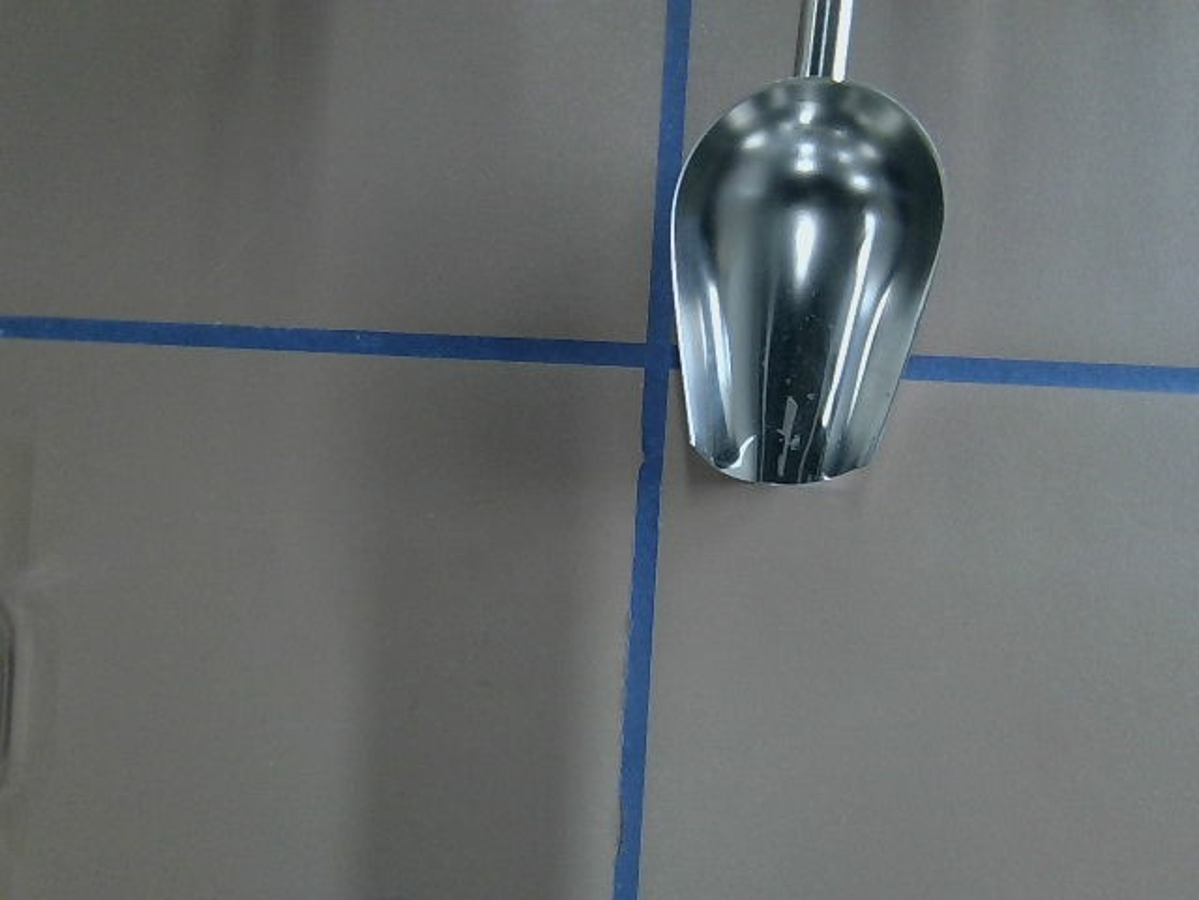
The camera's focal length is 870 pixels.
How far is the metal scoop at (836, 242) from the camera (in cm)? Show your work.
Physical size: about 9.5 cm
Endpoints: (671, 242), (939, 242)
Size in the image = 939 - 671 = 268 px
Distance from the camera = focal length * physical size / size in the image = 870 * 9.5 / 268 = 30.8 cm
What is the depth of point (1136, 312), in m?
0.340
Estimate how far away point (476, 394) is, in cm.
36.2
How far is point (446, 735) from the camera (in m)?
0.359
